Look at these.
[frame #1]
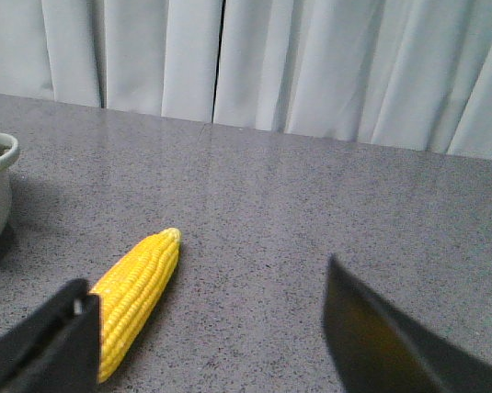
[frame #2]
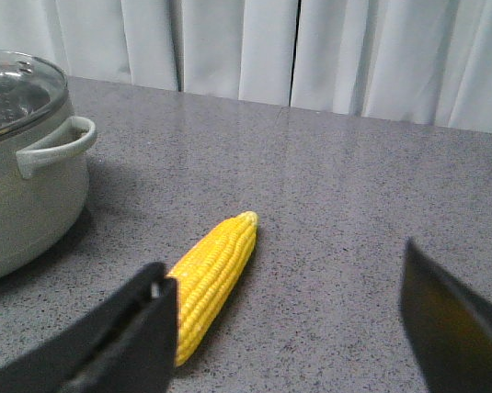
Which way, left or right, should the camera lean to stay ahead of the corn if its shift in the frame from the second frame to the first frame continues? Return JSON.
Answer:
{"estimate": "left"}
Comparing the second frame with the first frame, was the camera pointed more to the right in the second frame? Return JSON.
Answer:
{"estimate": "no"}
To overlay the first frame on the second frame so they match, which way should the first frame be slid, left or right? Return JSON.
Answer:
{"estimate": "right"}
